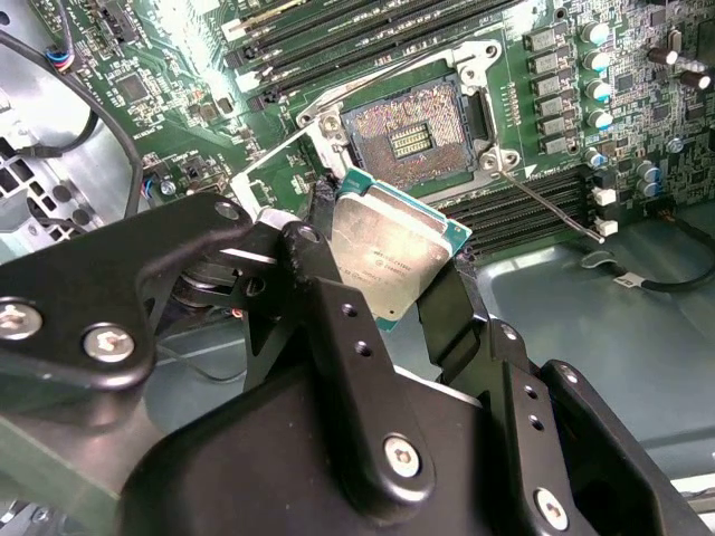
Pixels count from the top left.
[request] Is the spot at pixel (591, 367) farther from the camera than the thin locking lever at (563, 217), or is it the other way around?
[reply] The thin locking lever at (563, 217).
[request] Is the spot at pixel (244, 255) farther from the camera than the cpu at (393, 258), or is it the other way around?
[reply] The cpu at (393, 258).
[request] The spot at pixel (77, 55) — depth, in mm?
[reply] 208 millimetres.
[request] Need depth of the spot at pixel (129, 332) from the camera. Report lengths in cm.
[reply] 6 centimetres.
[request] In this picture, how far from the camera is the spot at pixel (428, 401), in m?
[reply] 0.09 metres.
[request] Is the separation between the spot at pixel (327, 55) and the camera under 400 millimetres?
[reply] Yes.
